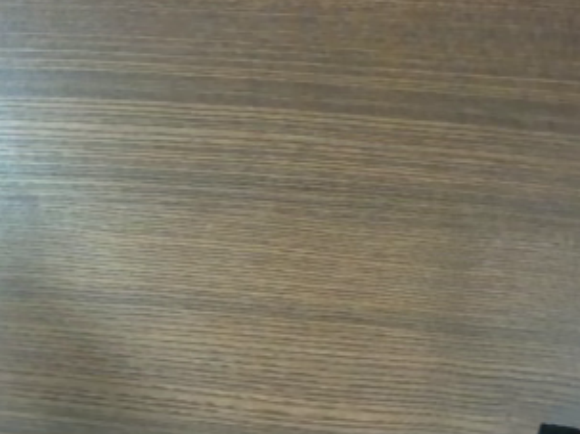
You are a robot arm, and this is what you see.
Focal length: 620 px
Query: Could you estimate how far the point at 303,245 is from the camera?
Result: 0.301 m
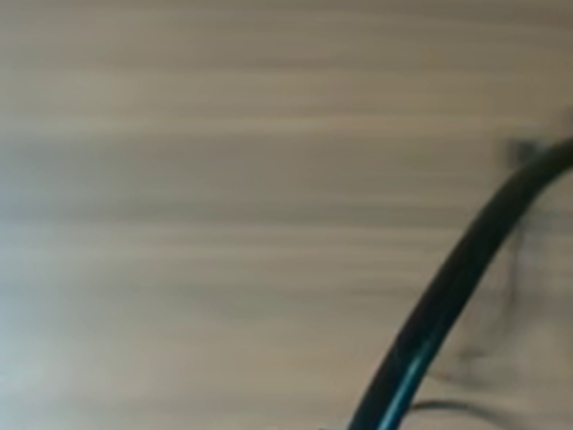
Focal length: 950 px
Query: Could you estimate how far the point at 42,33 is from the camera?
Result: 0.573 m
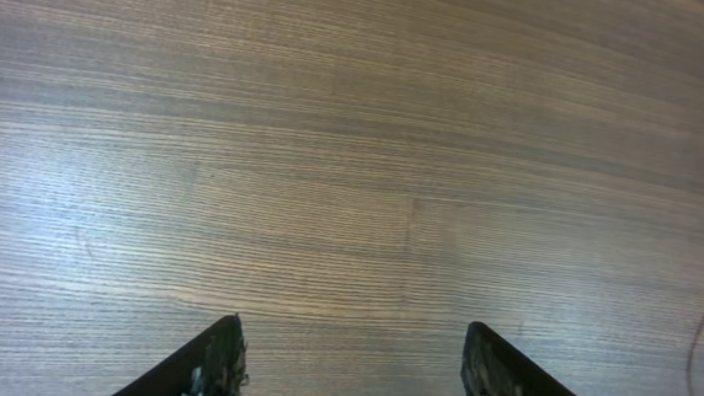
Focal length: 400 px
Query: Could you estimate how far the point at 470,198 is from the camera?
Result: 0.332 m
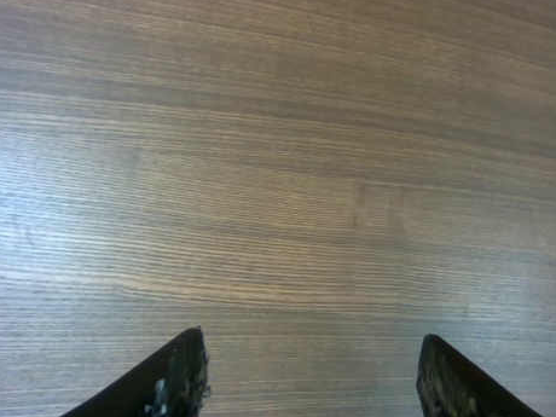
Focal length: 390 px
Query: Could you estimate how far the point at 316,407 is from the camera?
Result: 0.279 m
